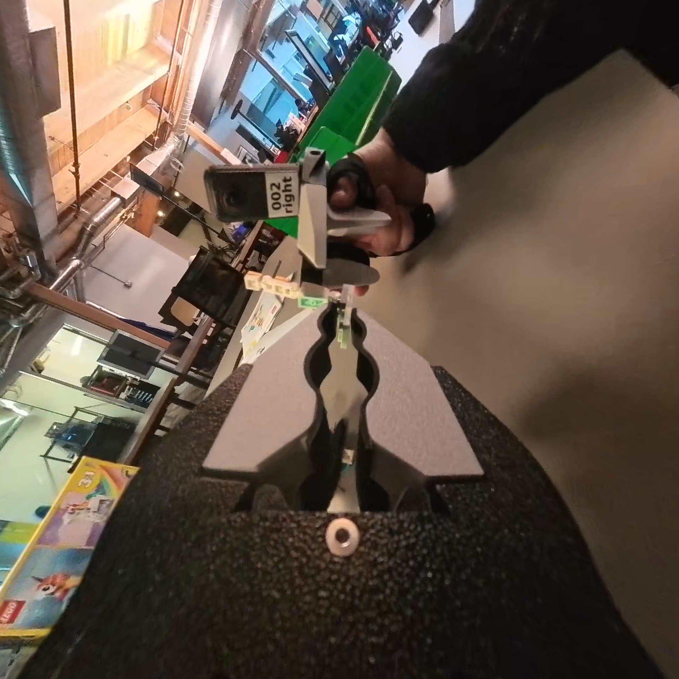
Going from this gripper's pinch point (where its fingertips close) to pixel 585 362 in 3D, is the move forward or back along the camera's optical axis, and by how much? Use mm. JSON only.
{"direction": "back", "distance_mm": 37}

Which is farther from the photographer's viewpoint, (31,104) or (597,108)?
(31,104)

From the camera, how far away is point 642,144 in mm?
139

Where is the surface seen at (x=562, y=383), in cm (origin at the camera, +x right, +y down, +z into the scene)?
(9.2, 1.8, 11.7)

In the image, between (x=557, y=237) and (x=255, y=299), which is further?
(x=255, y=299)

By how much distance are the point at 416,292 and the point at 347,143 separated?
31.0cm

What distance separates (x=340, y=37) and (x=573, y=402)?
19.473ft

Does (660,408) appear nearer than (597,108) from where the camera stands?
Yes

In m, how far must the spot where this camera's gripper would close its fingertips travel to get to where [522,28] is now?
0.232

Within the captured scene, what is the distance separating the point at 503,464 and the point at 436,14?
1.505 metres

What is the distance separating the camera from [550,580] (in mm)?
48

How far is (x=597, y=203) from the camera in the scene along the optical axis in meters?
0.142

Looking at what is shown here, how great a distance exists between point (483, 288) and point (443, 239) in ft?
0.245

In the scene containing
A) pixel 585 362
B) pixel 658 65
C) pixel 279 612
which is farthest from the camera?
pixel 658 65

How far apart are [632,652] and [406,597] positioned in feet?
0.108

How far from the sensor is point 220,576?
0.045m

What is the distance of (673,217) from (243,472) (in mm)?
182

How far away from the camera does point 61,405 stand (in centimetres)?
496.6

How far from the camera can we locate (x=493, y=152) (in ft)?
0.752

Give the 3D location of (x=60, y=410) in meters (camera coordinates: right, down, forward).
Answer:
(-4.821, 1.226, 4.925)

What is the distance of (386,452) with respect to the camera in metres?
0.068

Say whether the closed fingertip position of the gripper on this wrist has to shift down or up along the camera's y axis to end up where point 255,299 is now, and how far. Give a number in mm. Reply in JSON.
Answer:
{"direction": "up", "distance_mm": 89}

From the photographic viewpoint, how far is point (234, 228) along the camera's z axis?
4333 mm

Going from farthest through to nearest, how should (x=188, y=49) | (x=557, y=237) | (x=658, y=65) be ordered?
1. (x=188, y=49)
2. (x=658, y=65)
3. (x=557, y=237)

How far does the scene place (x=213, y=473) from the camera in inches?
2.50

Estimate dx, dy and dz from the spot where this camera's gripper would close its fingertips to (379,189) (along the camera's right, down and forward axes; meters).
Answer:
(0.032, -0.104, 0.074)

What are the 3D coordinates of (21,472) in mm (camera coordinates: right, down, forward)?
(-4983, 2088, 4467)
